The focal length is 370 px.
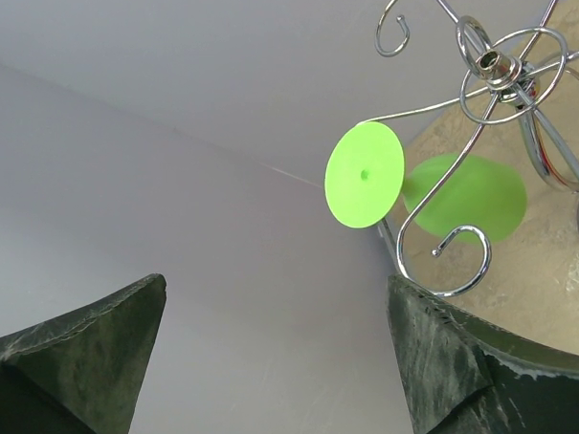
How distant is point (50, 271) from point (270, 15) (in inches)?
15.98

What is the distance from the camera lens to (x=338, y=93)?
59.8 centimetres

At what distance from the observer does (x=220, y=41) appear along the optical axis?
1.671ft

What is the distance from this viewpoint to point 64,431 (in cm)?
8.3

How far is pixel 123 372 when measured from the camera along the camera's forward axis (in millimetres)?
112

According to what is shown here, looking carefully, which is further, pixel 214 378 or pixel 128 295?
pixel 214 378

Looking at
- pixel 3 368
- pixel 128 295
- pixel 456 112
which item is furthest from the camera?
pixel 456 112

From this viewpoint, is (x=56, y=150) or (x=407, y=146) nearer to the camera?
(x=56, y=150)

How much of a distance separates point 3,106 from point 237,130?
31.0 cm

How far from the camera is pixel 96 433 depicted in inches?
3.81

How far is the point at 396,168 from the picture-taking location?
0.791 ft

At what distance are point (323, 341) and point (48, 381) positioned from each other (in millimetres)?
463

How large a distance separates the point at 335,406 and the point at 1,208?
0.432 m

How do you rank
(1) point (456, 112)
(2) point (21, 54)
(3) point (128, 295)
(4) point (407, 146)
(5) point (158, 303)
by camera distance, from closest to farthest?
(3) point (128, 295) < (5) point (158, 303) < (2) point (21, 54) < (1) point (456, 112) < (4) point (407, 146)

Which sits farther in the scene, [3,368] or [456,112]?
[456,112]

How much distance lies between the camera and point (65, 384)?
8.3 centimetres

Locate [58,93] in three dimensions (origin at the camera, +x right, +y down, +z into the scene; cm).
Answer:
(-31.4, -16.8, 50.7)

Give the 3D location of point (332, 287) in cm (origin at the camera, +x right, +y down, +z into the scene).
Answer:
(6.8, 11.1, 58.7)

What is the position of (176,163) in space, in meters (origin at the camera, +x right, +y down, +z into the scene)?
(-0.167, -0.079, 0.555)

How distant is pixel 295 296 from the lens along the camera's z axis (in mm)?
529

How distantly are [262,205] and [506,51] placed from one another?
1.482ft

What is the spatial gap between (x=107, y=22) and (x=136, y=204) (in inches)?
9.07

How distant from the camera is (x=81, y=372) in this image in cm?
9.0
